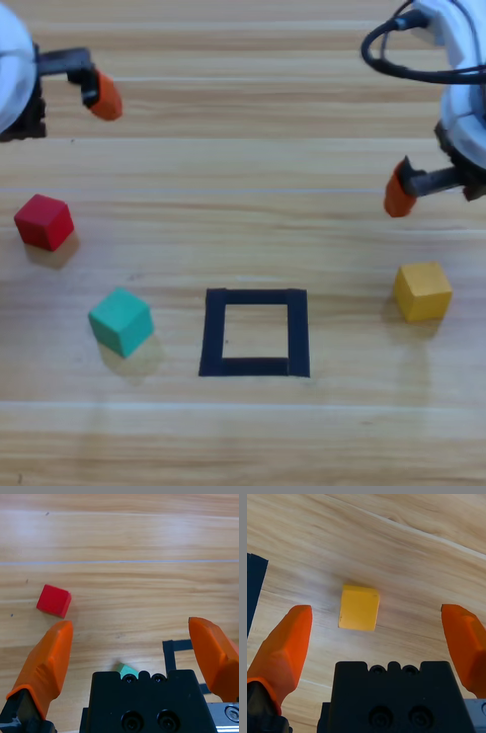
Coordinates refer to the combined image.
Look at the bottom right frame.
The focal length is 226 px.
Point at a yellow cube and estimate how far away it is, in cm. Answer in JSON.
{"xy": [358, 607], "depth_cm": 22.9}
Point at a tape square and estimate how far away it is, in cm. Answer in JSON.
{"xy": [248, 597], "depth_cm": 25.8}
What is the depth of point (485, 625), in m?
0.29
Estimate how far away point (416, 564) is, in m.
0.26
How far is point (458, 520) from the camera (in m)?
0.26
